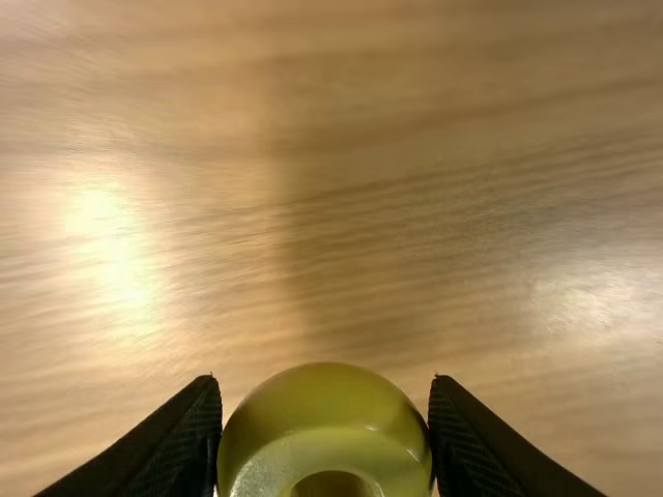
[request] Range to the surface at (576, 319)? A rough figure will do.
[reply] Close to 15 cm.
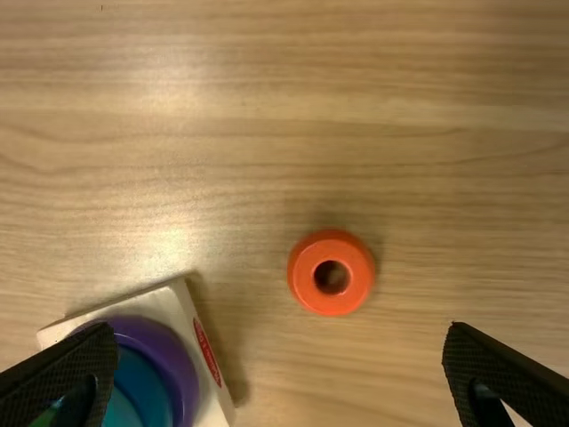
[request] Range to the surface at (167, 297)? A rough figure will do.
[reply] Close to 17 cm.
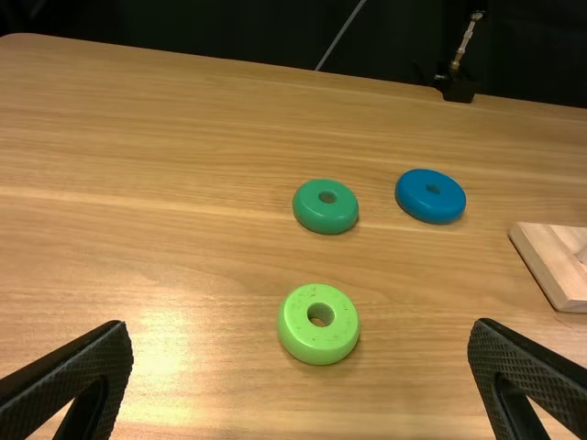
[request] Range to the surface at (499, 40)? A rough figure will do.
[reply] Close to 63 cm.
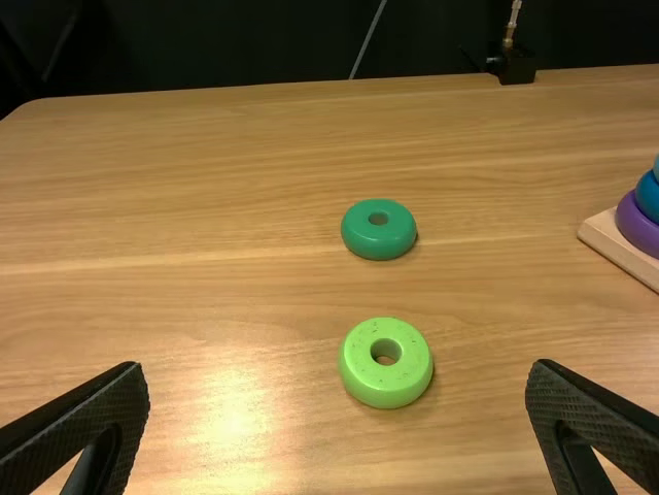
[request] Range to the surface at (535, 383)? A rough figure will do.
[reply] Close to 8 cm.
